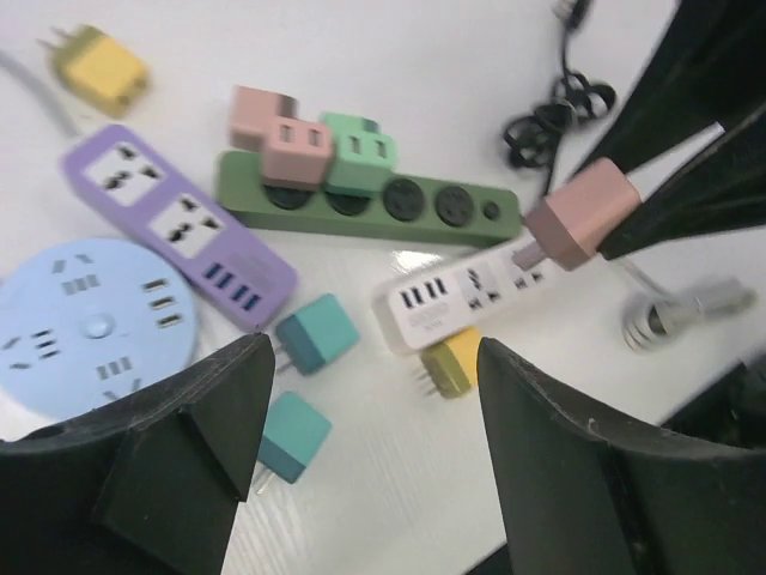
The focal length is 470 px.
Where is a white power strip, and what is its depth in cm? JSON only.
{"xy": [443, 300], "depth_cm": 35.7}
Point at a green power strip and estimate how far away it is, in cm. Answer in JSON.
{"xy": [413, 209], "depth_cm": 36.6}
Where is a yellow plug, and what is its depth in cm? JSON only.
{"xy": [97, 68], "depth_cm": 30.7}
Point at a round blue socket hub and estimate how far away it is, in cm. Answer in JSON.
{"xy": [99, 316], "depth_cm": 27.1}
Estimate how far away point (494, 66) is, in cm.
48.0
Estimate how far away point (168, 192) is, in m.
0.301
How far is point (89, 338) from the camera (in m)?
0.267
